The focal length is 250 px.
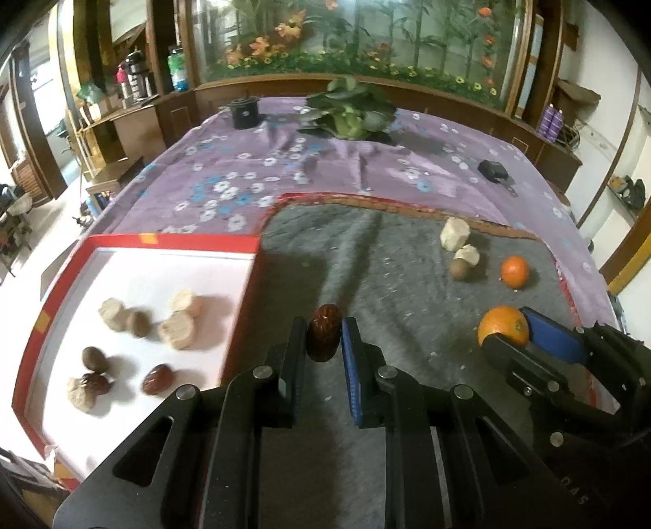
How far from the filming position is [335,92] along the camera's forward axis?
34.2cm

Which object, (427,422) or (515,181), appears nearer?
(427,422)

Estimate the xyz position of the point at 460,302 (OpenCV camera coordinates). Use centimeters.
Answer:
(13.0, 3.5, 20.9)

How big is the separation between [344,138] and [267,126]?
0.564 feet

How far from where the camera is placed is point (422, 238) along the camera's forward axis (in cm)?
25.6

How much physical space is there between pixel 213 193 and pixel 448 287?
12.16 inches

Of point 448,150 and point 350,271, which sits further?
point 448,150

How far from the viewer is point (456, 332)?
0.190 meters

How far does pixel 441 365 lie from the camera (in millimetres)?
172

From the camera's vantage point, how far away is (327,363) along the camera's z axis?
169 mm

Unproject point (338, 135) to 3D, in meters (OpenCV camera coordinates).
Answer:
(0.029, -0.231, 0.402)

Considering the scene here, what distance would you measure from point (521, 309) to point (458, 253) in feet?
0.397

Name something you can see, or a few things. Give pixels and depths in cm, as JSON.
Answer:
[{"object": "red-rimmed white tray", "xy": [170, 260], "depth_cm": 22.7}, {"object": "dark red date", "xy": [323, 337], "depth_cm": 11.7}, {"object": "purple flowered tablecloth", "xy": [285, 163], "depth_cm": 35.6}, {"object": "grey mat", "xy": [365, 253], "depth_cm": 24.0}, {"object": "black pot", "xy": [244, 112], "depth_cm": 43.3}, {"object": "leafy plant", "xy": [350, 110], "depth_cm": 36.5}]

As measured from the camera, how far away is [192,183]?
329 mm

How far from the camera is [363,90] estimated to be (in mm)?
331

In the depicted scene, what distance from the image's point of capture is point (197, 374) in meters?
0.154

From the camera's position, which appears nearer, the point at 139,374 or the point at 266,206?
the point at 139,374

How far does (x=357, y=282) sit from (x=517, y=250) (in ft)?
0.749
